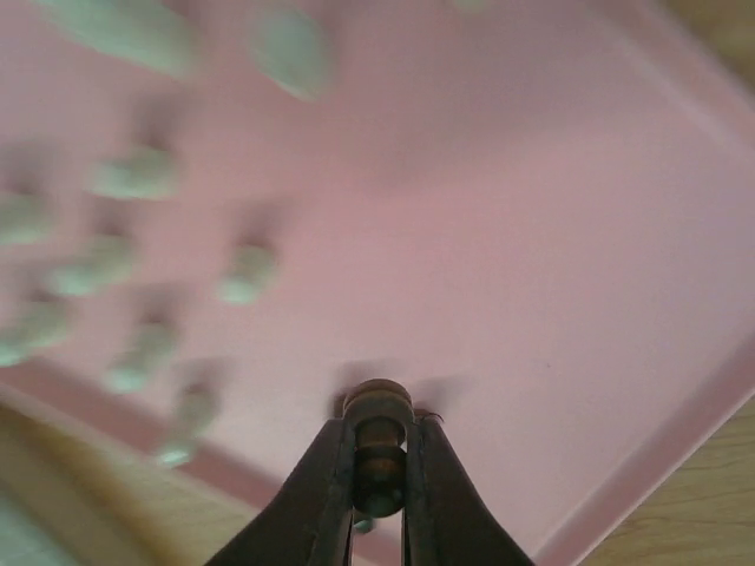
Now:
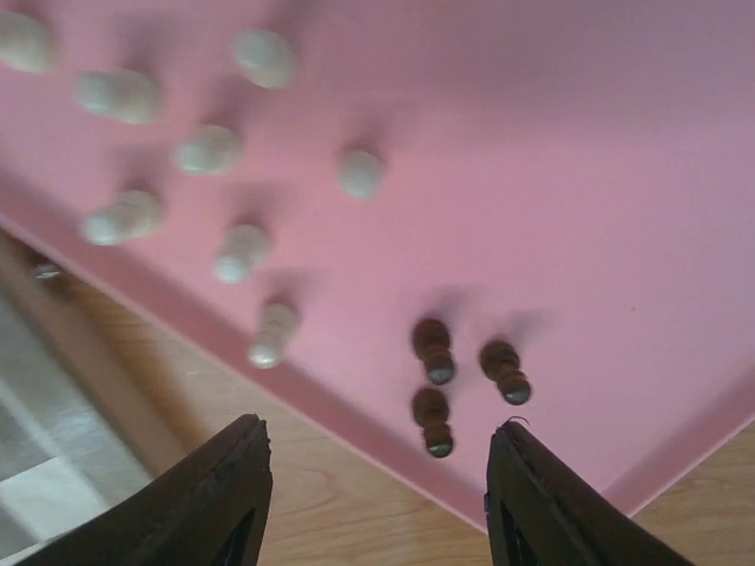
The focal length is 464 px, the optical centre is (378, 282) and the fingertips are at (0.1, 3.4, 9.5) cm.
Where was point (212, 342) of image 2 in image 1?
[133, 436]
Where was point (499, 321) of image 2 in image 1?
[415, 390]
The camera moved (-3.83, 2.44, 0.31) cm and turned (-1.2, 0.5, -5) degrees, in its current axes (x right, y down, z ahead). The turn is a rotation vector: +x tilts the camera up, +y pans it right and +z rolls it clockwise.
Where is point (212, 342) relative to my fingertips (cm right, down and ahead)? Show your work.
Same point in image 1: (133, 436)
Lens distortion: small
Without the rotation = (133, 436) rotated by (1.2, -0.5, 5) degrees = (117, 404)
Shift in x = 117 - 212 = -95 px
Pixels from centre = 117 - 378 = -261 px
Depth = (focal length * move right - pixels from centre * move ahead) / shift = (464 * (-3.83) - (-261) * 0.31) / (-95) = (-1777.12 - (-80.91)) / (-95) = -1696.21 / (-95) = 17.9 cm
Right of the camera = (x - centre x) * depth / focal length = (212 - 378) * 17.9 / 464 = -6.4 cm
Down from the camera = (y - centre y) * depth / focal length = (342 - 282) * 17.9 / 464 = 2.3 cm
Offset = (right, down, depth) - fingertips = (-6.4, 2.3, 17.9) - (0.1, 3.4, 9.5) = (-6.5, -1.1, 8.4) cm
Between the fingers? no
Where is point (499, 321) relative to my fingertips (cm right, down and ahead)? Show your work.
Same point in image 1: (415, 390)
Lens distortion: small
Without the rotation = (415, 390) rotated by (1.2, -0.5, 5) degrees = (402, 382)
Shift in x = 402 - 499 = -97 px
Pixels from centre = 402 - 378 = 24 px
Depth = (focal length * move right - pixels from centre * move ahead) / shift = (464 * (-3.83) - 24 * 0.31) / (-97) = (-1777.12 - 7.44) / (-97) = -1784.56 / (-97) = 18.4 cm
Right of the camera = (x - centre x) * depth / focal length = (499 - 378) * 18.4 / 464 = 4.8 cm
Down from the camera = (y - centre y) * depth / focal length = (321 - 282) * 18.4 / 464 = 1.5 cm
Offset = (right, down, depth) - fingertips = (4.8, 1.5, 18.4) - (0.1, 3.4, 9.5) = (4.7, -1.9, 8.9) cm
Between the fingers? no
